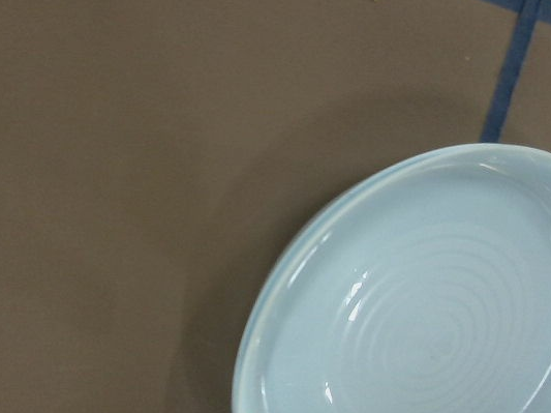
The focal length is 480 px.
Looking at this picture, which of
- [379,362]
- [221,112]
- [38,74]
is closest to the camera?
[38,74]

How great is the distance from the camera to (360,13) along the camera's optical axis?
17.6 cm

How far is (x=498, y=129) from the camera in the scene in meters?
0.205

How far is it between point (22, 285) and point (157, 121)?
75mm

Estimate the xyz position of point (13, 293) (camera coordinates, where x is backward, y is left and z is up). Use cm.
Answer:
(-16.1, 9.3, -3.1)

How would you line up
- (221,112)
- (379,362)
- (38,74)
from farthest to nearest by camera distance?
1. (379,362)
2. (221,112)
3. (38,74)

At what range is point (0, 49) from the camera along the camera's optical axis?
0.472ft

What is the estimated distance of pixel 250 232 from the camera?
0.600 ft

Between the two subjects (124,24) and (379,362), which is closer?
(124,24)

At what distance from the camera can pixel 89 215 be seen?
163 mm

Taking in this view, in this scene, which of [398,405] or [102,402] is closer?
[102,402]

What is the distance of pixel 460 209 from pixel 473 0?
0.083 meters

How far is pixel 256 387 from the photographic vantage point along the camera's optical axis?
18.2 cm

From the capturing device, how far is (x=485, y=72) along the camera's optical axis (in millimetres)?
197

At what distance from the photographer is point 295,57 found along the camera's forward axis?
172mm

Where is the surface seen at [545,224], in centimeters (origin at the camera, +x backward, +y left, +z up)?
(-20.9, -11.8, -0.8)

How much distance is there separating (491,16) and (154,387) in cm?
20.2

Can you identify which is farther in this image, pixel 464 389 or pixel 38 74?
pixel 464 389

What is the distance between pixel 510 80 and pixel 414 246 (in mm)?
82

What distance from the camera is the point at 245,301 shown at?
189mm

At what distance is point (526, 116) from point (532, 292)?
0.264ft

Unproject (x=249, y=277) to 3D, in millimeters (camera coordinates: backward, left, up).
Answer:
(-187, 10, -28)
